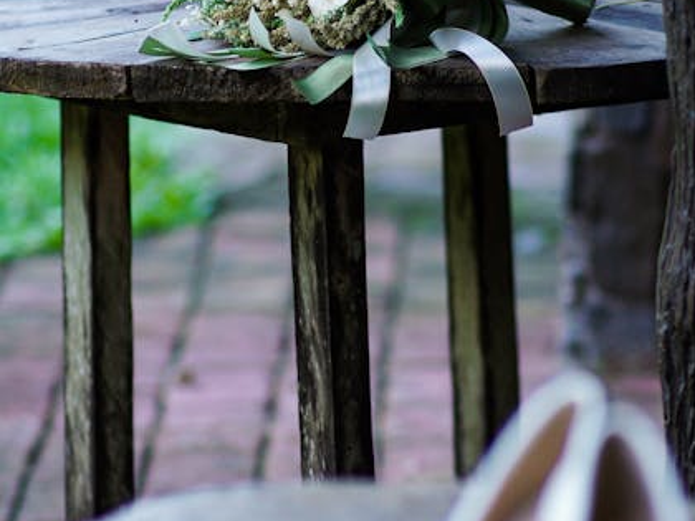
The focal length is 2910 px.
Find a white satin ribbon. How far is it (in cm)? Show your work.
Pixel: (369, 90)
Opposite edges: (361, 138), (383, 23)
Apparent size = √((383 - 361)² + (138 - 23)²) = 117 px
Real size ≈ 7.2 cm
Distance = focal length · real size / apparent size = 2910 · 7.2 / 117 = 179.1 cm
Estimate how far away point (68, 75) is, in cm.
185.4
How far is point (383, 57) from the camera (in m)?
1.84
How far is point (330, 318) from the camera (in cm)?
199.2
